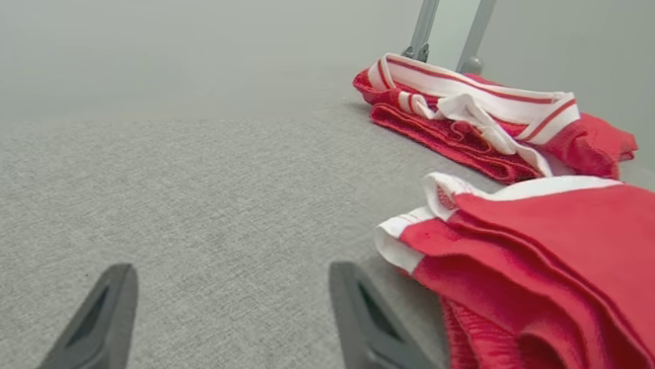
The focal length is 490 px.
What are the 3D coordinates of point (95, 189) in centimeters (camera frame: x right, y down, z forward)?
(-12.4, 0.3, 24.7)

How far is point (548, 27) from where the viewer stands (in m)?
0.978

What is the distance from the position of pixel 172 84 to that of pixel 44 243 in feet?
1.845

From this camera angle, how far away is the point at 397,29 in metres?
1.104

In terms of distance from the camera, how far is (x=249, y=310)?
0.197 m

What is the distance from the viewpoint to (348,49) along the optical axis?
3.328 feet

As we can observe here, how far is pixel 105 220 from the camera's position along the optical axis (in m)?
0.225

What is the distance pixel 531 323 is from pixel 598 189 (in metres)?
0.113

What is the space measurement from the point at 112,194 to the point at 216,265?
0.077m

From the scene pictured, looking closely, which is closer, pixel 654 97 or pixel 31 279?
pixel 31 279

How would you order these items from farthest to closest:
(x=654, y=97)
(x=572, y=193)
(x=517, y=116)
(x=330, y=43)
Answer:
(x=330, y=43) > (x=654, y=97) > (x=517, y=116) > (x=572, y=193)

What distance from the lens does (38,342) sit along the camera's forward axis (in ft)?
0.514

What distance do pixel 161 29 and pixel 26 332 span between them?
586mm

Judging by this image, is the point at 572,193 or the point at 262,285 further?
the point at 572,193

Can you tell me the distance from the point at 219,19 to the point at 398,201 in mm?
540

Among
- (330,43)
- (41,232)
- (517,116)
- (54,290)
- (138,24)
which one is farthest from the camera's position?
(330,43)

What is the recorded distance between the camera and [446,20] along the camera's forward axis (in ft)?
3.755

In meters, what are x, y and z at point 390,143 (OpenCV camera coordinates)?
(0.045, -0.029, 0.381)

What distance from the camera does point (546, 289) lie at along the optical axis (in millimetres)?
180

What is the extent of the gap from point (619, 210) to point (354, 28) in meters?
0.813

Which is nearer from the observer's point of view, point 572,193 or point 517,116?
point 572,193

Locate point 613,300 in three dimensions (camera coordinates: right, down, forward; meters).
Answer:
(0.092, 0.038, 0.174)

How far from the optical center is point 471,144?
14.67 inches
